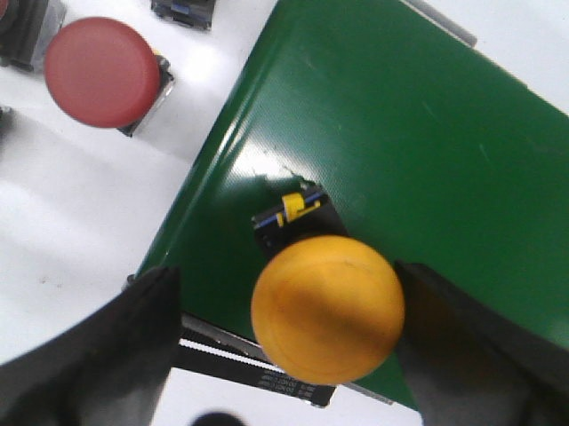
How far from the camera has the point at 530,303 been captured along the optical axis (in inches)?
8.26

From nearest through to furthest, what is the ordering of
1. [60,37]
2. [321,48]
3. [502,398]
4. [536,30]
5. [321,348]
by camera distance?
[502,398], [321,348], [60,37], [321,48], [536,30]

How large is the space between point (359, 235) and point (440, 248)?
39 millimetres

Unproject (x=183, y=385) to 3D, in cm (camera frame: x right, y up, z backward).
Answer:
(-5.9, -11.2, -25.4)

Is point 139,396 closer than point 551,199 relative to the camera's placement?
Yes

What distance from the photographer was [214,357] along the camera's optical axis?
7.54 inches

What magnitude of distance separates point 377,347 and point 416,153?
10.4 cm

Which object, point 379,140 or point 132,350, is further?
point 379,140

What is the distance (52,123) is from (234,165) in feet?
0.367

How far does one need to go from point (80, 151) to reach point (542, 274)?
0.237m

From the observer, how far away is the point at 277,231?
0.441 ft

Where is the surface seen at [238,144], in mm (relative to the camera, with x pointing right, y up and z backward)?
(-19, 20, -175)

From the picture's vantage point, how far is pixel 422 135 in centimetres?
18.9

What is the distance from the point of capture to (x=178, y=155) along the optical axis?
236 mm

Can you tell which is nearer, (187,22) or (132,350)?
(132,350)

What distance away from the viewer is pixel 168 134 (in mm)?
234

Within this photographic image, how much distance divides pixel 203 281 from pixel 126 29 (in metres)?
0.100

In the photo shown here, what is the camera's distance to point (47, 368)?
6.7 cm

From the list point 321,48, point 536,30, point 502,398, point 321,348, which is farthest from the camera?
point 536,30

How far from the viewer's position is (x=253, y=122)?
17.5 cm

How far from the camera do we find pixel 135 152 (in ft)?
0.763

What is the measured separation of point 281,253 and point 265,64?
91mm

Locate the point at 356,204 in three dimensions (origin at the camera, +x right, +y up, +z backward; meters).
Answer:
(0.031, -0.005, -0.187)
